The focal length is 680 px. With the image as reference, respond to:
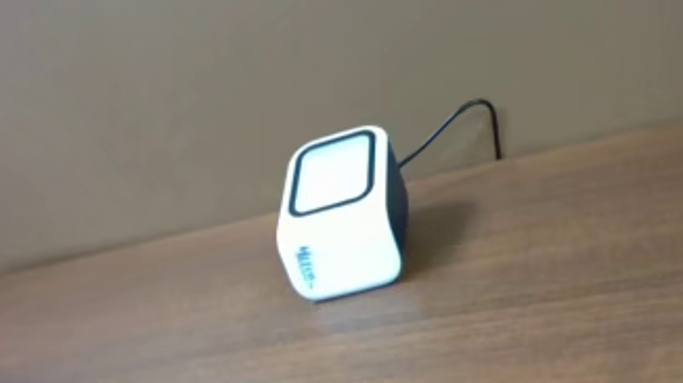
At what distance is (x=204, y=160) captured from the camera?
73.3 centimetres

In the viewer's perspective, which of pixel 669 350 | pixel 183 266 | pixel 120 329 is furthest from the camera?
pixel 183 266

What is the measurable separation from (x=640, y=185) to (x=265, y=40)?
14.10 inches

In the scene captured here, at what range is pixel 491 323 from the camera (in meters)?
0.414

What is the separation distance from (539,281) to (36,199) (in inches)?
24.36

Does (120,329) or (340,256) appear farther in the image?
(120,329)

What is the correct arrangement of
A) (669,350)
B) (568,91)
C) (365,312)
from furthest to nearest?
(568,91)
(365,312)
(669,350)

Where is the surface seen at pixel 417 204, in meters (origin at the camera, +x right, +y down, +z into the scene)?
(0.070, 0.011, 0.608)

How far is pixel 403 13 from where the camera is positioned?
1.924 feet

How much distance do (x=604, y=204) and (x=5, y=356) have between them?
0.554 meters

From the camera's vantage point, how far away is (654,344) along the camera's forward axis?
338mm

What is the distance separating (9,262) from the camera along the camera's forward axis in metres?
0.901

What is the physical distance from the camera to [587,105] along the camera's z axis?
1.877ft

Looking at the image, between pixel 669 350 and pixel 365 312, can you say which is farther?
pixel 365 312

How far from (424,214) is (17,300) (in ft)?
1.580

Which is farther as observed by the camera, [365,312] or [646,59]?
[646,59]

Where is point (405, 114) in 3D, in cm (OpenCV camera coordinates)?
(6.1, -7.2, 63.3)

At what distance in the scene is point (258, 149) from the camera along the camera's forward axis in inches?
27.70

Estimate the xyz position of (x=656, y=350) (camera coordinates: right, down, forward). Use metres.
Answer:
(0.165, 0.084, 0.334)

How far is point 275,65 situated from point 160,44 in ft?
0.377

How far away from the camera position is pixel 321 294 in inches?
20.43

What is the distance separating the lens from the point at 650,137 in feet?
1.775

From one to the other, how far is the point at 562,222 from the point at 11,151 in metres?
0.613
